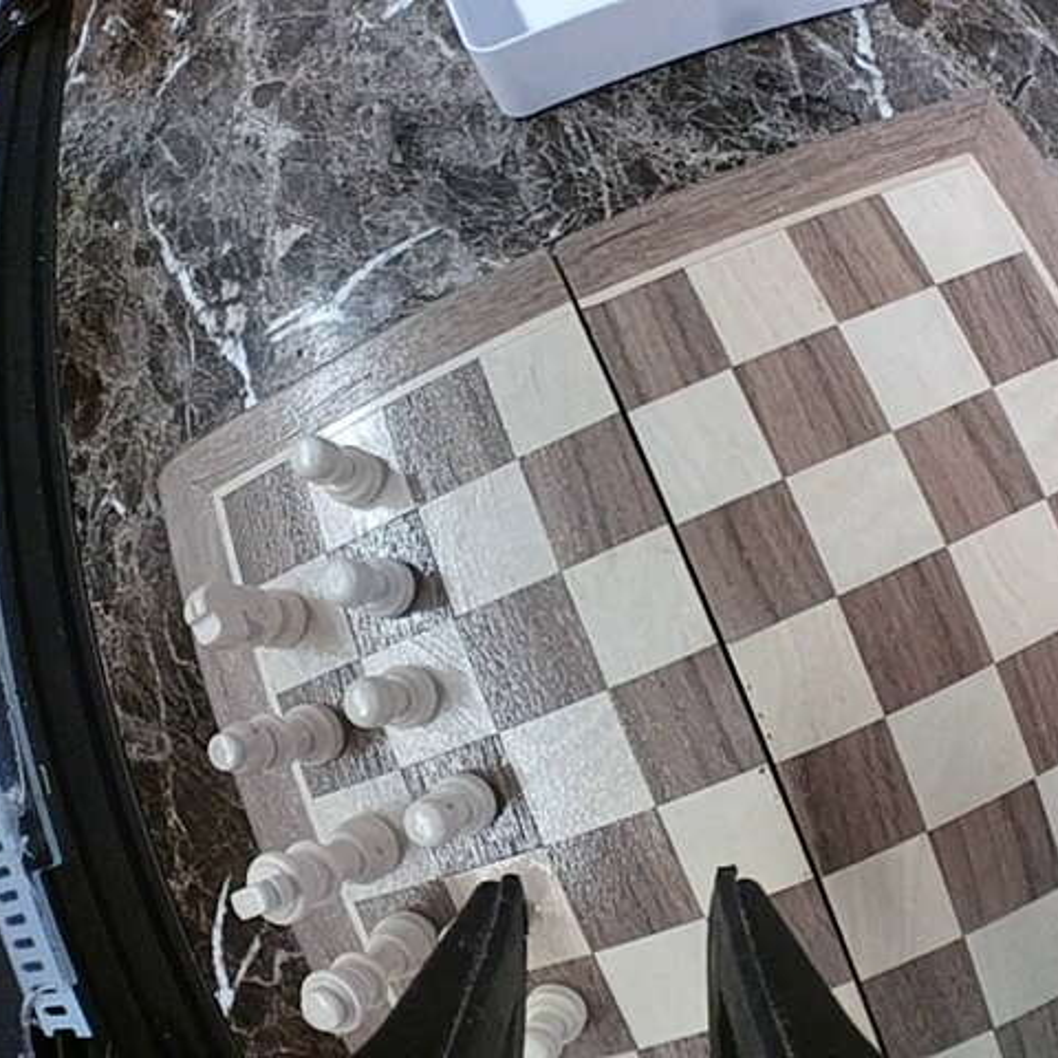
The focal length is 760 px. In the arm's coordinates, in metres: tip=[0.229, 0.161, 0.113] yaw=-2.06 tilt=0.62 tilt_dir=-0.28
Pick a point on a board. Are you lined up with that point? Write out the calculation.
Board: at (827, 549)
Spot straight below the gripper: (667, 801)
Gap right in the picture ≈ 0.039 m
Gap up in the picture ≈ 0.059 m
Picture right, in the arm's axes = (cos(yaw), sin(yaw)) = (cos(-2.06), sin(-2.06)) = (-0.470, -0.883)
Picture up, in the arm's axes = (-sin(yaw), cos(yaw)) = (0.883, -0.470)
Move = gap right × picture right + gap up × picture up = 0.039 × (-0.470, -0.883) + 0.059 × (0.883, -0.470) = (0.034, -0.062) m
Goal = tip + move = (0.229, 0.161) + (0.034, -0.062) = (0.263, 0.099) m
Length of the move = √(0.034² + (-0.062)²) = 0.071 m
Lined up (within 0.02 m)? 0.071 ≥ 0.02, so no
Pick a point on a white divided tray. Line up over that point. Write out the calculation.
White divided tray: at (543, 54)
Spot straight below the gripper: (667, 801)
Gap right in the picture ≈ -0.033 m
Gap up in the picture ≈ 0.216 m
Picture right, in the arm's axes = (cos(yaw), sin(yaw)) = (cos(-2.06), sin(-2.06)) = (-0.470, -0.883)
Picture up, in the arm's axes = (-sin(yaw), cos(yaw)) = (0.883, -0.470)
Move = gap right × picture right + gap up × picture up = -0.033 × (-0.470, -0.883) + 0.216 × (0.883, -0.470) = (0.206, -0.072) m
Goal = tip + move = (0.229, 0.161) + (0.206, -0.072) = (0.435, 0.089) m
Length of the move = √(0.206² + (-0.072)²) = 0.218 m
Lined up to begin with (within 0.02 m)? 0.218 ≥ 0.02, so no
